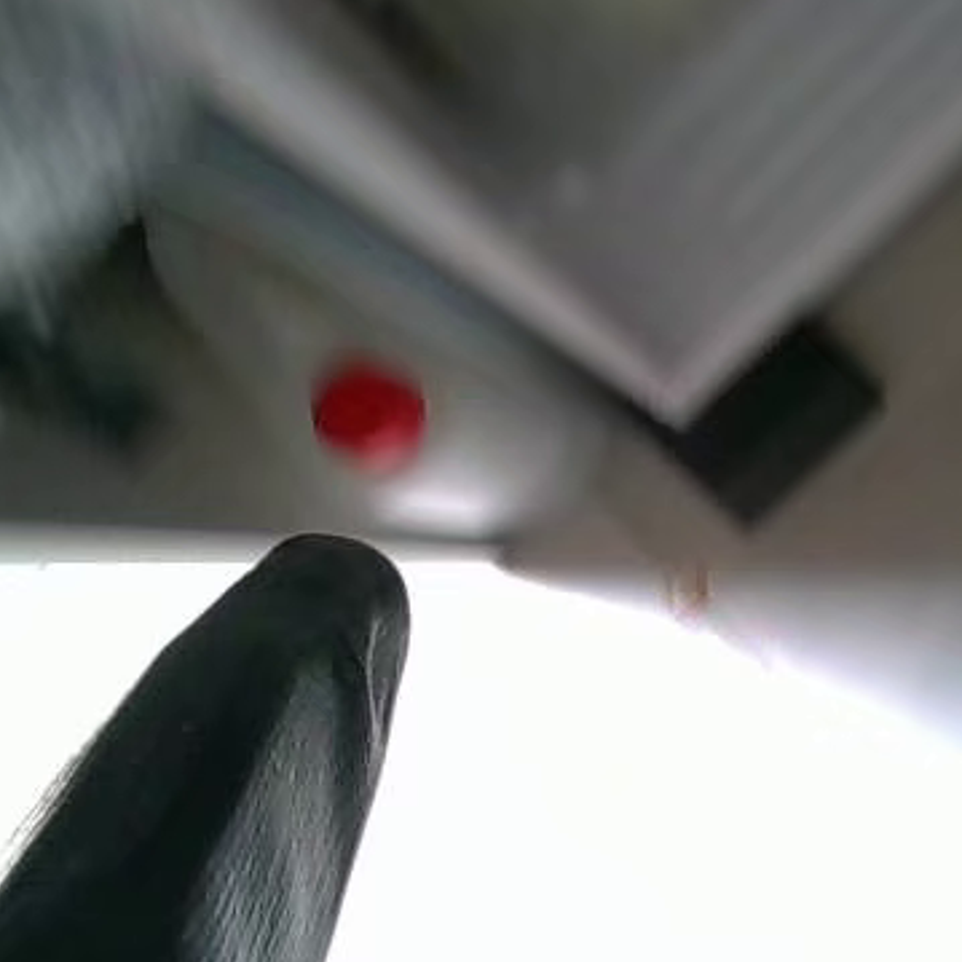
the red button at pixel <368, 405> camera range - 42.9 centimetres
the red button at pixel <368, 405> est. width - 4.7 centimetres
